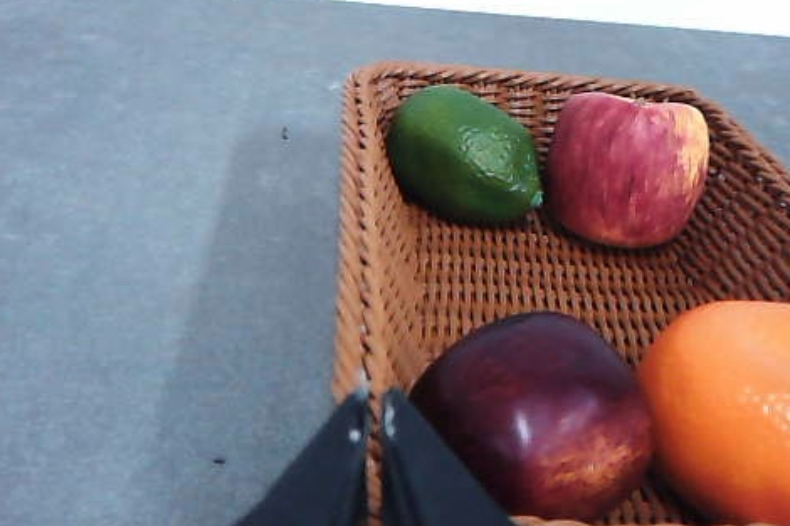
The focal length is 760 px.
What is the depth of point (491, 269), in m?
0.347
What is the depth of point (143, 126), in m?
0.456
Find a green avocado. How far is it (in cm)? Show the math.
Position in the image: (463, 157)
Edge pixels: (393, 120), (540, 202)
Size in the image = √((540 - 393)² + (202 - 120)²) = 168 px
Actual size ≈ 8.0 cm
Depth = focal length · actual size / size in the image = 760 · 8.0 / 168 = 36.2 cm
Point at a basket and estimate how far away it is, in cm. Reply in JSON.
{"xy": [421, 278], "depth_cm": 33.4}
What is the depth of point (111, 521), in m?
0.235
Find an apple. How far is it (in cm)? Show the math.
Position in the image: (626, 160)
Edge pixels: (546, 161), (703, 181)
Size in the image = √((703 - 546)² + (181 - 161)²) = 158 px
Actual size ≈ 6.8 cm
Depth = focal length · actual size / size in the image = 760 · 6.8 / 158 = 32.7 cm
